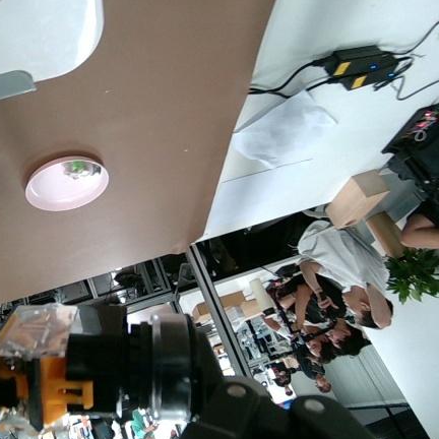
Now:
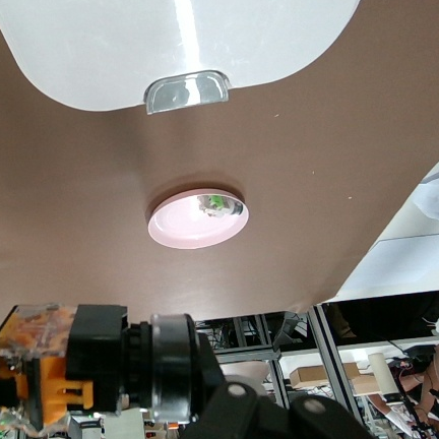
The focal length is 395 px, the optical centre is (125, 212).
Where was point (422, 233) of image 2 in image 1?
[251, 172]
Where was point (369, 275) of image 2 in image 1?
[224, 213]
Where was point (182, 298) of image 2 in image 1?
[77, 256]
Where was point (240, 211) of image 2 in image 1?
[99, 172]
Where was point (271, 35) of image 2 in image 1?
[50, 44]
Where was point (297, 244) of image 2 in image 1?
[157, 194]
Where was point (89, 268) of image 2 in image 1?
out of view
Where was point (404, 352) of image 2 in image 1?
[275, 274]
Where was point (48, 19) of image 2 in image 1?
out of view
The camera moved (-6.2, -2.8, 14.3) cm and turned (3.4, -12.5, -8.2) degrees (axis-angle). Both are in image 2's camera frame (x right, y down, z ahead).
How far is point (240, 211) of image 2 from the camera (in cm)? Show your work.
In image 1: (99, 172)
Lens distortion: small
Without the rotation = (99, 172) rotated by (-3.4, 12.5, 8.2) degrees = (190, 198)
Parallax in x = 190 - 240 = -50 px
Pixels from centre = 190 - 125 = 65 px
Depth = (focal length × move right - pixels from centre × move ahead) / parallax = (395 × (-6.2) - 65 × 14.3) / (-50) = (-2449 - 929.5) / (-50) = -3378.5 / (-50) = 67.6 cm
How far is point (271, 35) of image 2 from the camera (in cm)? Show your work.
In image 1: (50, 44)
Lens distortion: small
Without the rotation = (50, 44) rotated by (-3.4, 12.5, 8.2) degrees = (160, 70)
Parallax in x = 160 - 271 = -111 px
Pixels from centre = 160 - 125 = 35 px
Depth = (focal length × move right - pixels from centre × move ahead) / parallax = (395 × (-6.2) - 35 × 14.3) / (-111) = (-2449 - 500.5) / (-111) = -2949.5 / (-111) = 26.6 cm
